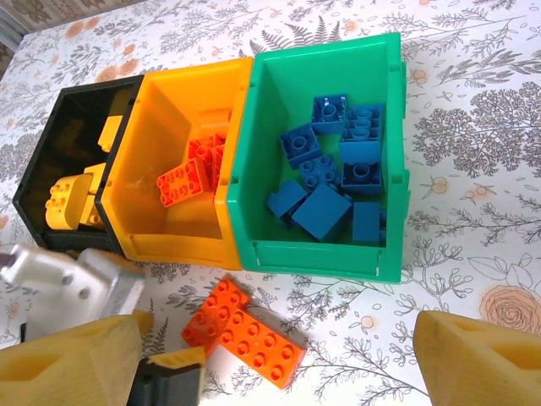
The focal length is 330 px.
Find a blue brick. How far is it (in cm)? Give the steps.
Position in the image: (324, 215)
Opposite edges: (309, 234), (340, 195)
Apparent size = √((340 − 309)² + (234 − 195)²) = 50 px
True size ≈ 3.9 cm
Distance = focal length × true size / apparent size = 330 × 3.9 / 50 = 25.7 cm
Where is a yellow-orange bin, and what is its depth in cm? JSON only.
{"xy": [183, 105], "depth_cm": 35.3}
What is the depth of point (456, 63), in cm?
30.9
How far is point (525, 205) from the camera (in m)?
0.245
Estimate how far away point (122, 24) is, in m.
0.536
